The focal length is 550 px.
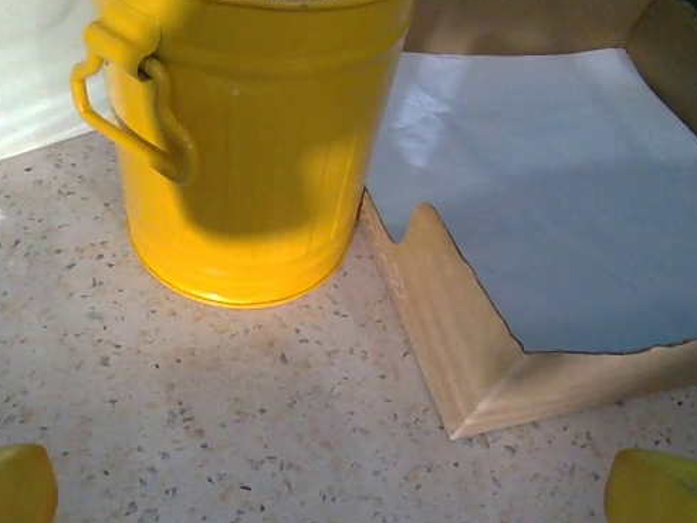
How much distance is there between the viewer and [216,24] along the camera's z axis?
0.388 ft

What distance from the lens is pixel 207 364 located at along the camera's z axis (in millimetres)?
186

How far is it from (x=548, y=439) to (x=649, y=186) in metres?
0.142

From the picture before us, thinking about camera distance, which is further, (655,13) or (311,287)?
(655,13)

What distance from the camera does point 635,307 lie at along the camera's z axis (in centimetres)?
21.9

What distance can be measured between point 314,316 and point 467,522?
86 mm

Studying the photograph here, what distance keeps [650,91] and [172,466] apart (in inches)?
12.72

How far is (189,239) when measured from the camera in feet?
0.581

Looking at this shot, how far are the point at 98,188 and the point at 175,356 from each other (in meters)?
0.087

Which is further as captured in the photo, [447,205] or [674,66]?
[674,66]

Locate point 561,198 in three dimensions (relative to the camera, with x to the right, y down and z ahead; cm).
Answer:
(9.4, -2.8, 25.0)

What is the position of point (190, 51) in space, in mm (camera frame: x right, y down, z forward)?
(-36, -47, 124)

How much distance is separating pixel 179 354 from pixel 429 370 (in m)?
0.086

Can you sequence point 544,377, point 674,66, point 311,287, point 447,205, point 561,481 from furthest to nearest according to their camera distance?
point 674,66 > point 447,205 > point 311,287 > point 561,481 > point 544,377

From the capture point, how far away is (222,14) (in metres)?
0.116

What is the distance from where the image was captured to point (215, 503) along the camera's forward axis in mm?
158

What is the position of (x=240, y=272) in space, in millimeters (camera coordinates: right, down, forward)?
(-37, 4, 188)

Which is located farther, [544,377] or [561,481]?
[561,481]

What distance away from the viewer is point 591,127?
0.292 m

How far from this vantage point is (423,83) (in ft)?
0.949

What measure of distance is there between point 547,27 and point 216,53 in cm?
26.0

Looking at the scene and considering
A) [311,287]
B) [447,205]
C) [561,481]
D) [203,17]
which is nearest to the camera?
[203,17]

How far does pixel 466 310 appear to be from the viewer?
0.536 feet
